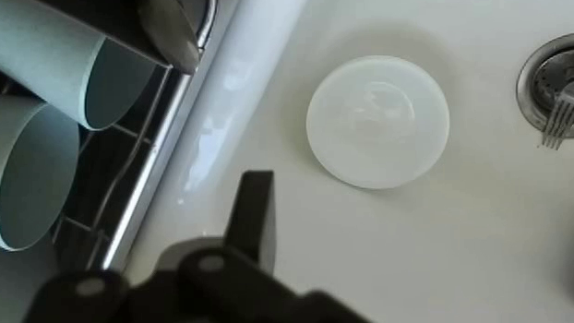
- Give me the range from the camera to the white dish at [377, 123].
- around 64.9 cm
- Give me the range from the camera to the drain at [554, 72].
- around 63.8 cm
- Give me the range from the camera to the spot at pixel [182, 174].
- around 51.6 cm
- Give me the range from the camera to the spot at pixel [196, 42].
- around 30.9 cm
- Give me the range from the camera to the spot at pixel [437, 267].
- around 73.9 cm
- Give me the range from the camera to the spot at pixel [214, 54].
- around 45.7 cm
